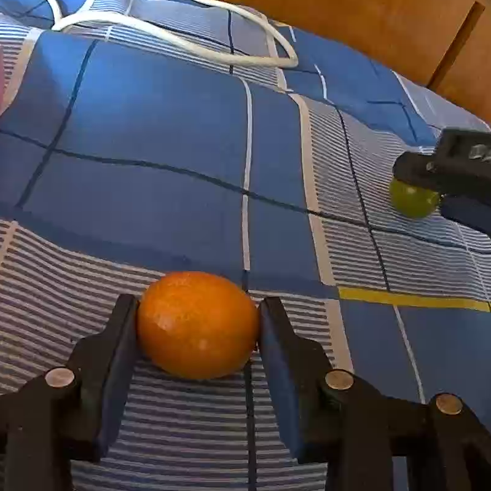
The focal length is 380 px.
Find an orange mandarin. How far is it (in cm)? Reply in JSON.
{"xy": [198, 327], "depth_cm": 10.2}
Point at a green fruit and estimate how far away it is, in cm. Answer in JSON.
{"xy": [413, 201], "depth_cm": 20.0}
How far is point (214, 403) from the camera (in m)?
0.111
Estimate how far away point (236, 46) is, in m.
0.281
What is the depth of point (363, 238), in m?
0.187
